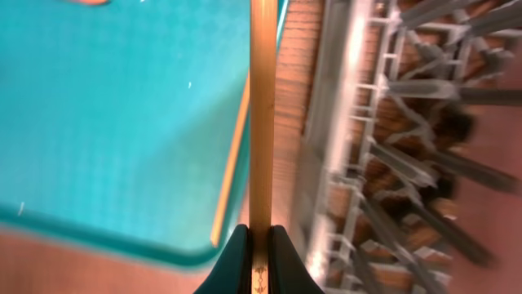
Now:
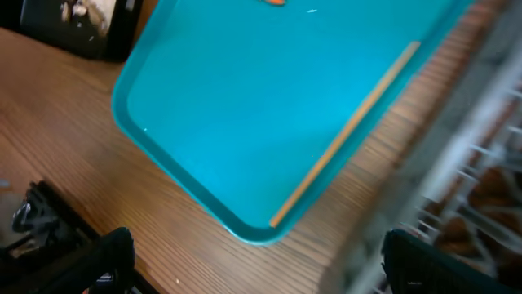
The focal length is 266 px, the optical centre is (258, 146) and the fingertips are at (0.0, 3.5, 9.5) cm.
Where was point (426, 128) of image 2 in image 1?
[314, 83]
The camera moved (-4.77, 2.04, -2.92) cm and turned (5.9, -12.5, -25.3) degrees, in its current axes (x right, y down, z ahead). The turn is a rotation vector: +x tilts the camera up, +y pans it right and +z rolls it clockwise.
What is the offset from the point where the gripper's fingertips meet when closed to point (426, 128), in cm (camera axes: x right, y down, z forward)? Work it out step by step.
In image 1: (314, 83)
Lens distortion: small, but the parallax is too slight for a reliable depth
Depth ≈ 25.0 cm
Right of the camera ≈ 16.0 cm
Down from the camera ≈ -1.7 cm
Offset = (right, down, depth) − fingertips = (16.0, -1.7, 25.0) − (0.0, 3.5, 9.5) = (16.0, -5.2, 15.5) cm
Between the fingers? no
